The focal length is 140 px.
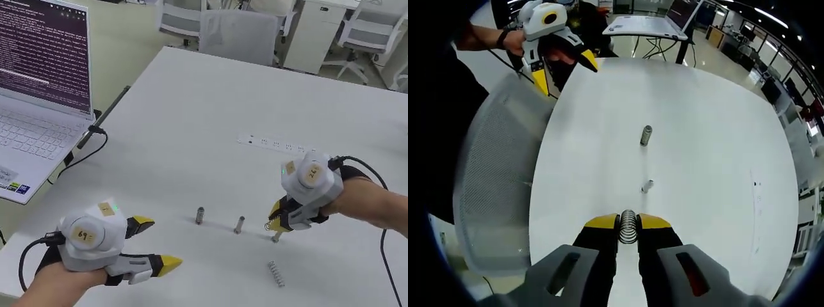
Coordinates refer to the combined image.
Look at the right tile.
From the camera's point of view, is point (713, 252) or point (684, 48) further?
point (684, 48)

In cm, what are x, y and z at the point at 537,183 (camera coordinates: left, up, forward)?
(18.9, -5.9, 24.3)

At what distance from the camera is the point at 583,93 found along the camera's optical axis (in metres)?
0.341

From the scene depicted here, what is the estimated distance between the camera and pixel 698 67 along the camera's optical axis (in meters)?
1.746

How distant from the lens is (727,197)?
0.791 feet

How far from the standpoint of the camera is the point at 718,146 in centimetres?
29.1

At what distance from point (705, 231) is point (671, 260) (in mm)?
248

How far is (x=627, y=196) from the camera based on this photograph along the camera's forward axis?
243 mm

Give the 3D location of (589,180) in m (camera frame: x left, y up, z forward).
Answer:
(0.070, -0.047, 0.251)

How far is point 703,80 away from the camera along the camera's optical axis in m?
0.401

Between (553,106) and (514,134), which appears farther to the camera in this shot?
(553,106)

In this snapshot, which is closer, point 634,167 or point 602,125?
point 634,167

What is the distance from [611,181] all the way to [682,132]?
0.657ft

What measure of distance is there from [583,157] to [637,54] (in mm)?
1978

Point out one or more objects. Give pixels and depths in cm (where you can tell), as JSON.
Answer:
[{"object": "mesh chair", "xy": [498, 173]}, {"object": "spring", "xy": [627, 227], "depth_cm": 10.6}]

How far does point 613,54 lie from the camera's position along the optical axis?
81.9cm

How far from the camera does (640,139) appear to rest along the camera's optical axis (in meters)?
0.288

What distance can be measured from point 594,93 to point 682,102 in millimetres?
252
